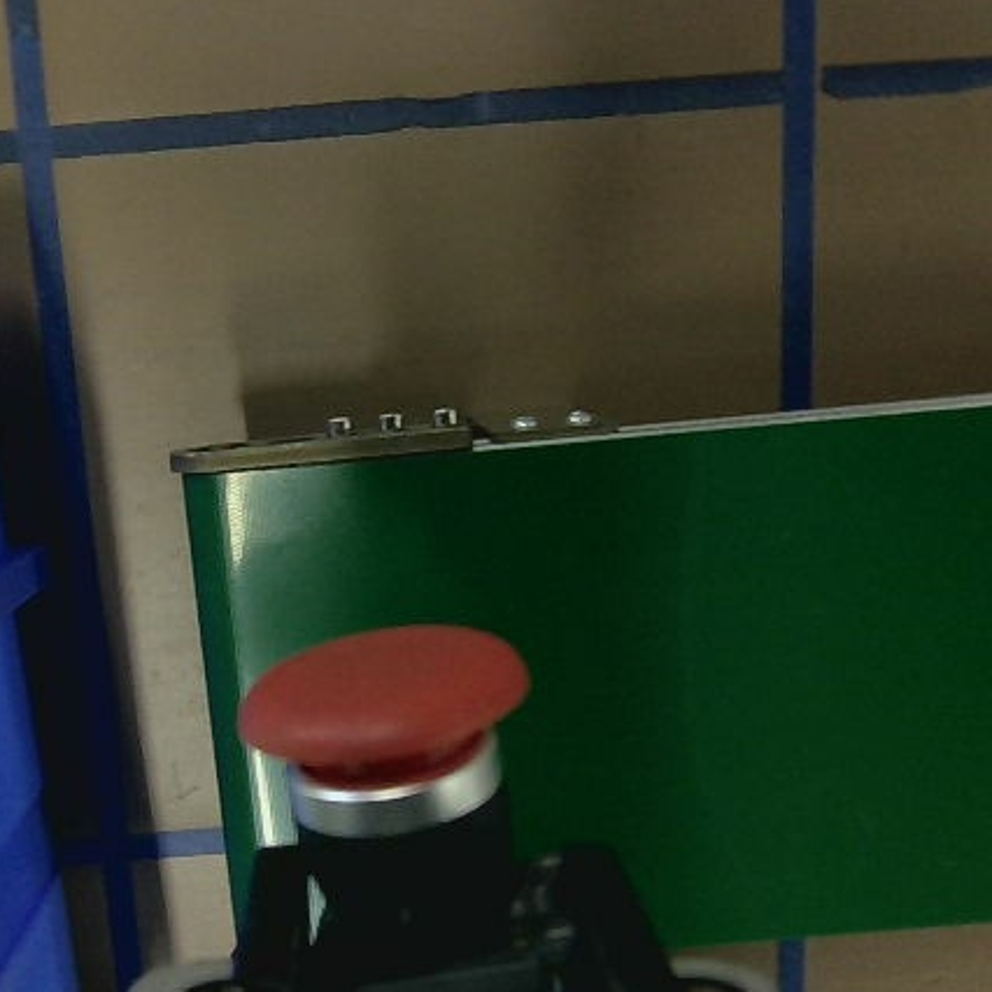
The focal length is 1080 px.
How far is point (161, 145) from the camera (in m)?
0.34
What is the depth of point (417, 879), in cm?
14.4
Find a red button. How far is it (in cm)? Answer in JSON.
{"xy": [385, 704], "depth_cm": 14.8}
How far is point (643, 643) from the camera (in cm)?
29.9
